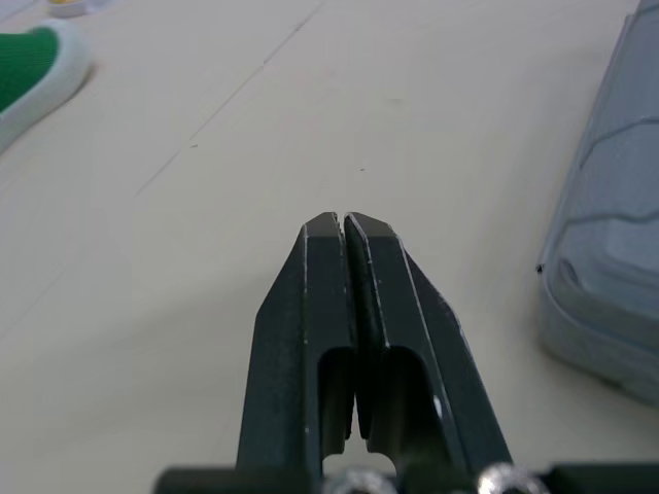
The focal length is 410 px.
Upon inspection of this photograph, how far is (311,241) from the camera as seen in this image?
0.07 metres

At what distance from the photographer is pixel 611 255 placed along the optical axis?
0.296ft

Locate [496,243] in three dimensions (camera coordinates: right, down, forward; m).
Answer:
(0.059, -0.001, 0.141)

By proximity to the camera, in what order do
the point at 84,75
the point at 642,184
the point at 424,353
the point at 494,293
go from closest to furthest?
the point at 424,353 < the point at 642,184 < the point at 494,293 < the point at 84,75

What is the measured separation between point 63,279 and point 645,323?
0.23m

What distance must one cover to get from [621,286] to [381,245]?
0.06 metres

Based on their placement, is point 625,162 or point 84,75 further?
point 84,75

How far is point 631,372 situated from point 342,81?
0.22 meters

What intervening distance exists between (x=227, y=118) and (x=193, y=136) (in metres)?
0.03

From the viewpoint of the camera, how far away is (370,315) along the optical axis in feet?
0.21

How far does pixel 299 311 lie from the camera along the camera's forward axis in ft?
0.21

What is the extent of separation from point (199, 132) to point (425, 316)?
24.3 centimetres

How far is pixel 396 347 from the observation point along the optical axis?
58 mm

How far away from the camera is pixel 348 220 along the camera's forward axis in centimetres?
8.5

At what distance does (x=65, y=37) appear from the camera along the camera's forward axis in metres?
0.32

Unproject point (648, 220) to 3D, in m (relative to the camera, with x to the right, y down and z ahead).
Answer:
(0.074, -0.006, 0.092)

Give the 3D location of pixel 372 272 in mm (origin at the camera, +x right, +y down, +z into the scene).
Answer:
(7, 4, 68)

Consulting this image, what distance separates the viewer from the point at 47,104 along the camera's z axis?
0.30 m

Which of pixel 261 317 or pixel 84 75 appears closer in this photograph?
pixel 261 317

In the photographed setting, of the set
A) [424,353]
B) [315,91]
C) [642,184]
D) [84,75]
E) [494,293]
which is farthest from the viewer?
[84,75]

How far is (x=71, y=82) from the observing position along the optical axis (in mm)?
311

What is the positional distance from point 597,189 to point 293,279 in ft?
0.29

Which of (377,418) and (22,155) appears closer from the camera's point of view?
(377,418)
